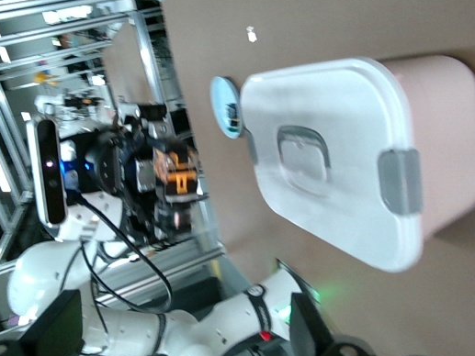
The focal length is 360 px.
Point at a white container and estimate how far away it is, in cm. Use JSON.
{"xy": [367, 146], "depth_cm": 34.8}
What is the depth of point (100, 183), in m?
0.383
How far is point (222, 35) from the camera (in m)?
0.939
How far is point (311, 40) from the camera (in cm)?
62.0
